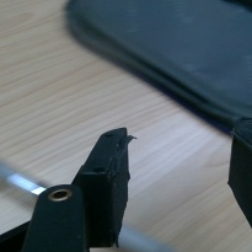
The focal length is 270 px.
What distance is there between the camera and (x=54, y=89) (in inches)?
8.16

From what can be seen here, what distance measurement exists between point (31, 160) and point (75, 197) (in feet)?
0.361

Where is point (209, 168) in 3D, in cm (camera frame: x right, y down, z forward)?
(5.3, 2.7, 16.4)

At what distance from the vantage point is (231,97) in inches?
7.88

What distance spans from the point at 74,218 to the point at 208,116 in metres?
0.149

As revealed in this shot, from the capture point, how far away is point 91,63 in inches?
8.89

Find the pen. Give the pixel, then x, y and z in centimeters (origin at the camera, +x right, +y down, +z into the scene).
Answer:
[16, 181], at (-6.0, 3.1, 15.3)

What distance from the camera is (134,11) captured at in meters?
0.260

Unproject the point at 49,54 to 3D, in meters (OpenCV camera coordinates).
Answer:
(-0.063, -0.060, 0.233)

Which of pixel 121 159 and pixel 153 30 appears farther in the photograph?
pixel 153 30

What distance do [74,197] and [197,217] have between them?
0.099 meters

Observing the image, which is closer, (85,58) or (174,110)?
(174,110)

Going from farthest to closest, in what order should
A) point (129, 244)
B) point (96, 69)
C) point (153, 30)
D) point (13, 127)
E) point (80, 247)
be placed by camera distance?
point (153, 30) → point (96, 69) → point (13, 127) → point (129, 244) → point (80, 247)

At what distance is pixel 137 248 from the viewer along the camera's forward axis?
0.442 ft

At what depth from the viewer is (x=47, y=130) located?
18.3cm

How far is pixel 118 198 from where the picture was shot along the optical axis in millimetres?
82

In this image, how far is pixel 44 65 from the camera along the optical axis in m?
0.224

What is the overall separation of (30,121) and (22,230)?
0.129 m
